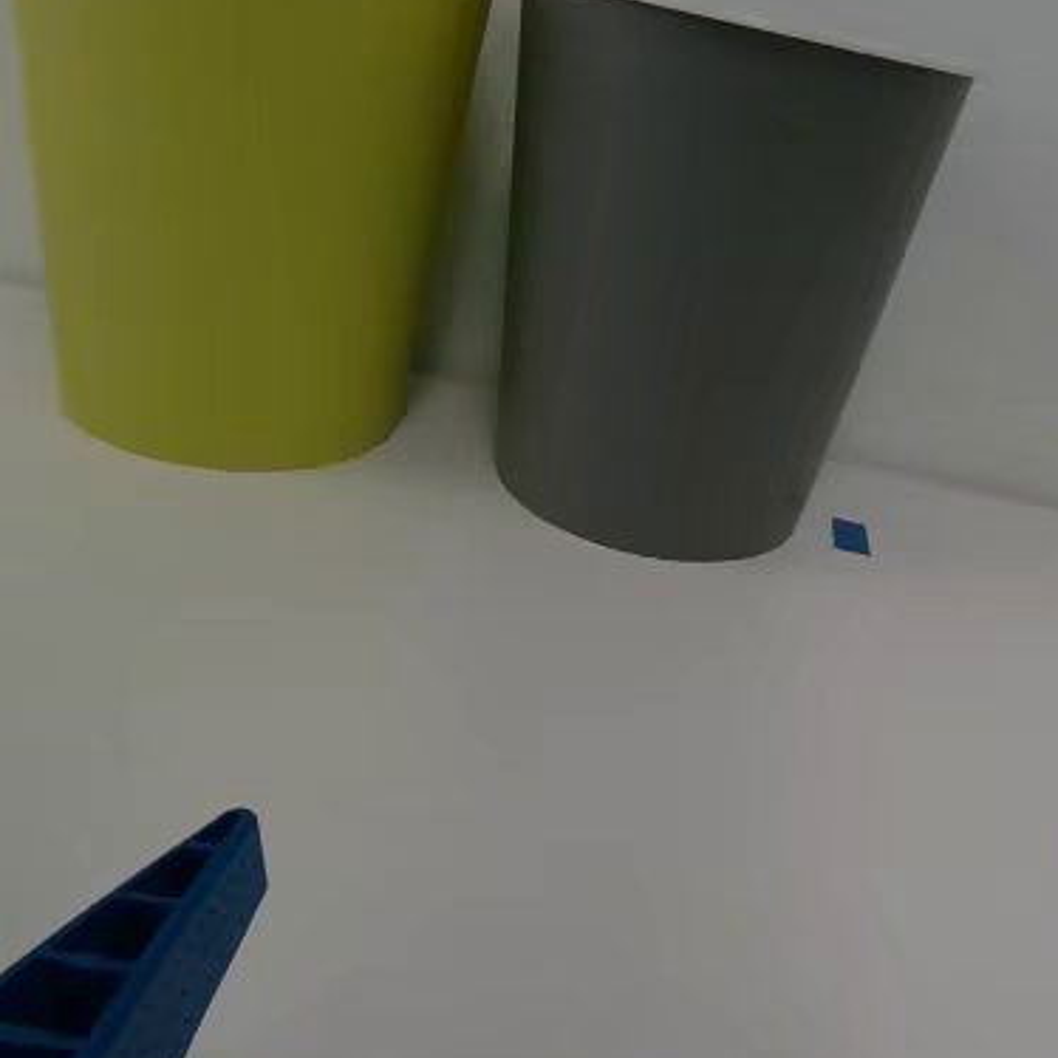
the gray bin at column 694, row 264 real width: 16 centimetres
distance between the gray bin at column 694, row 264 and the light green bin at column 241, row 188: 18 centimetres
